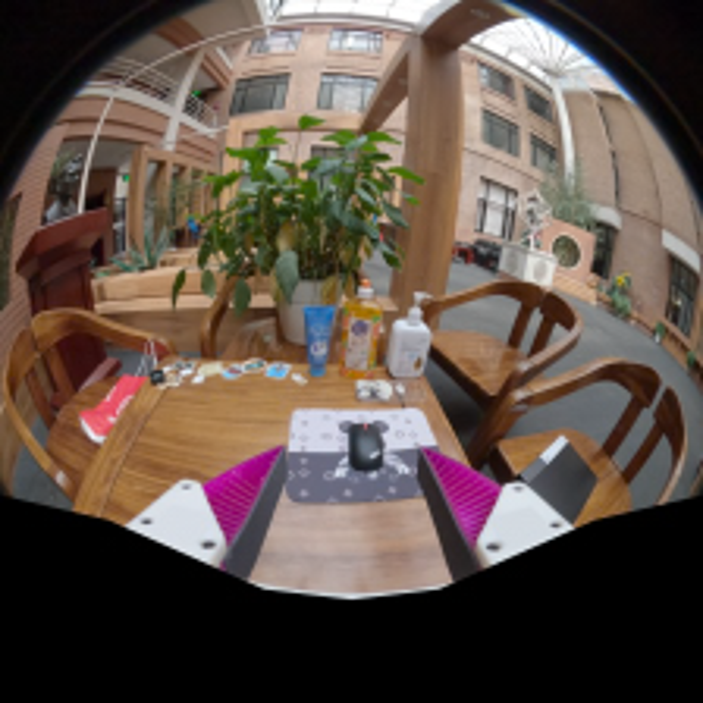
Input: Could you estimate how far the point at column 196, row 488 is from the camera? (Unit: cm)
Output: 9.0
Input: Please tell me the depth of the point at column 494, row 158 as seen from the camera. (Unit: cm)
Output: 489.1
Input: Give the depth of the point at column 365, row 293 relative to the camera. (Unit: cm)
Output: 54.2
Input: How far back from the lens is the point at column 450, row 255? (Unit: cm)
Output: 154.9
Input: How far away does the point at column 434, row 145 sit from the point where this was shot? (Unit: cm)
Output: 122.9
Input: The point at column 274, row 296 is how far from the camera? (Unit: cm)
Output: 91.6
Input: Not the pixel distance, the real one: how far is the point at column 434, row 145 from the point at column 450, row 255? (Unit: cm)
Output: 71.5
